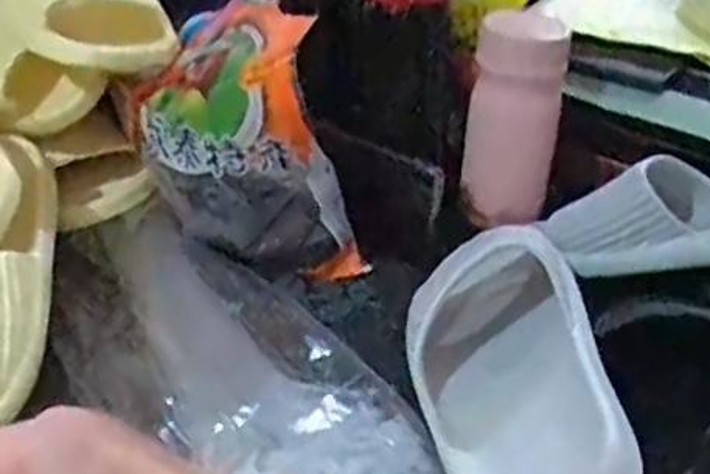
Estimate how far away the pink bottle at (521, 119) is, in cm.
69.3
